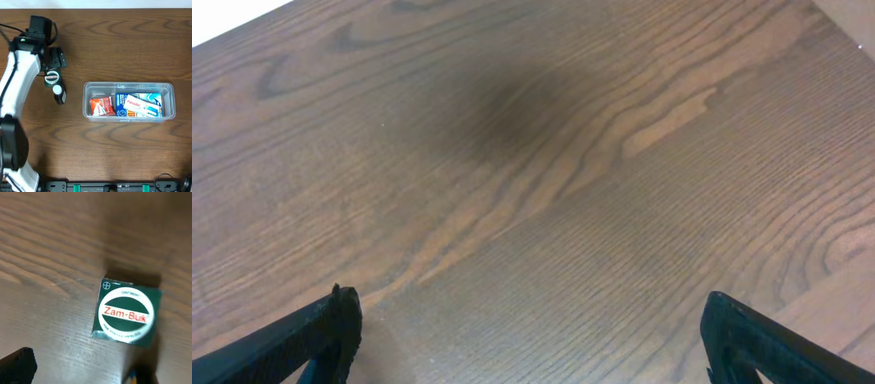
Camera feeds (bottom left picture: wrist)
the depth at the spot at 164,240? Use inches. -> approximately 8 inches
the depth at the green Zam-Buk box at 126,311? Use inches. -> approximately 7 inches
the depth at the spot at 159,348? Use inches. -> approximately 8 inches
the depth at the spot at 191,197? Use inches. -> approximately 7 inches
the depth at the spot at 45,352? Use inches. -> approximately 9 inches
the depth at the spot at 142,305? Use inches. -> approximately 7 inches
